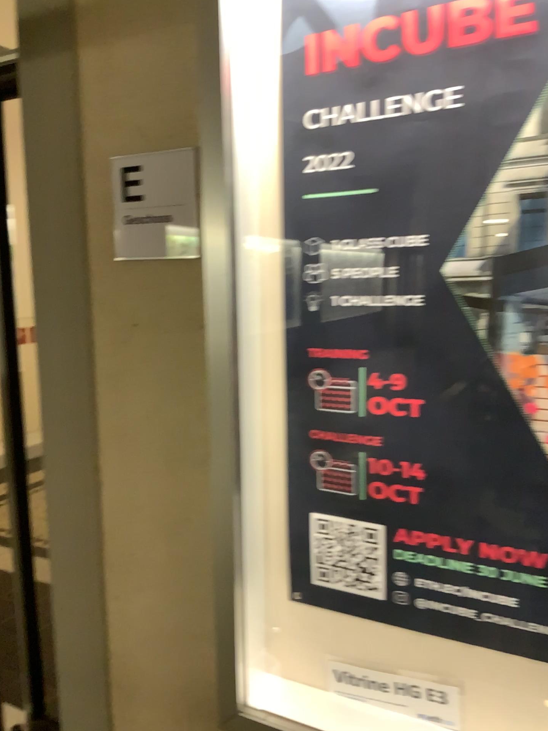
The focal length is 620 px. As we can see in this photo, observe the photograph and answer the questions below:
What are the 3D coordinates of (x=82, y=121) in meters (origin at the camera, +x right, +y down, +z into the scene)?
(-0.41, -0.52, 1.32)

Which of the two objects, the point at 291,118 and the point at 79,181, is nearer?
the point at 291,118

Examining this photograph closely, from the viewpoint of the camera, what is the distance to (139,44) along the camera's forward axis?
1.23 metres

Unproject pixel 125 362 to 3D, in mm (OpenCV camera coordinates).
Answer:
(-327, -6, 1357)

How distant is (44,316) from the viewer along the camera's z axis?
4.67 feet

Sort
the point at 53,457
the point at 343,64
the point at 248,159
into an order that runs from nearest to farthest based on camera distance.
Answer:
the point at 343,64
the point at 248,159
the point at 53,457

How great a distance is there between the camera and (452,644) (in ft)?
3.49

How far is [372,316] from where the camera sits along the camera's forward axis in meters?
1.05

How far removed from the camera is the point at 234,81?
1011 millimetres

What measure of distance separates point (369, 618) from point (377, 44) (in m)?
0.99

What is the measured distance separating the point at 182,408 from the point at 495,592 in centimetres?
68

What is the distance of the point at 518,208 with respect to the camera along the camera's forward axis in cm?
92

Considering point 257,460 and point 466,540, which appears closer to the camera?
point 466,540

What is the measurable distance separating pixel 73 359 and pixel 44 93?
23.3 inches

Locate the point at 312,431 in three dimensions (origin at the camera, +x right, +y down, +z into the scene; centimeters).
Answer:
(7, 12, 113)

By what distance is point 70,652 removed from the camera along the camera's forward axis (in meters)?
1.54

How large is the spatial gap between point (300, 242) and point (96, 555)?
0.91 m

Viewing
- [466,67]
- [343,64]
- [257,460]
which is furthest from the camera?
[257,460]

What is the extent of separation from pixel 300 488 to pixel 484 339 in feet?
1.41

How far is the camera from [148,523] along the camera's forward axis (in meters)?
1.39

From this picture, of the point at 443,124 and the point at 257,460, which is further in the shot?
the point at 257,460

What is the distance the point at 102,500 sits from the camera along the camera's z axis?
145cm

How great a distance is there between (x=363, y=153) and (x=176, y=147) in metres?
0.40
